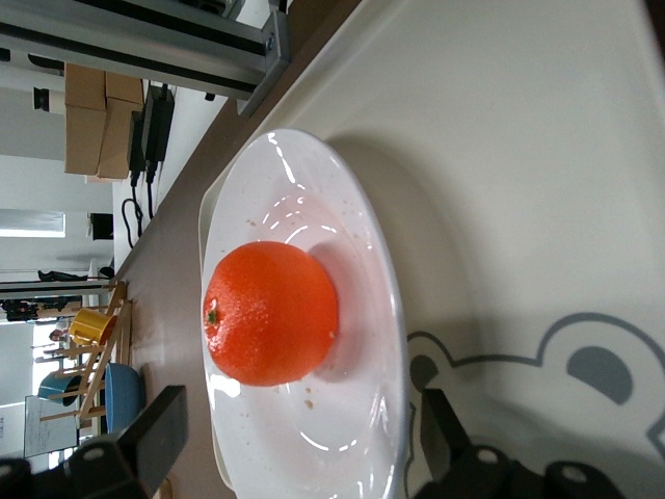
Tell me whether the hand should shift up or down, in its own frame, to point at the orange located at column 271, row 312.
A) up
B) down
A) up
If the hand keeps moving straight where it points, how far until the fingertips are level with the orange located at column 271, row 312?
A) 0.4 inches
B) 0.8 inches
B) 0.8 inches
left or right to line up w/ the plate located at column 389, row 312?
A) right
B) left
A) right
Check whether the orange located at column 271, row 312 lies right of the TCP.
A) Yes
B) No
B) No
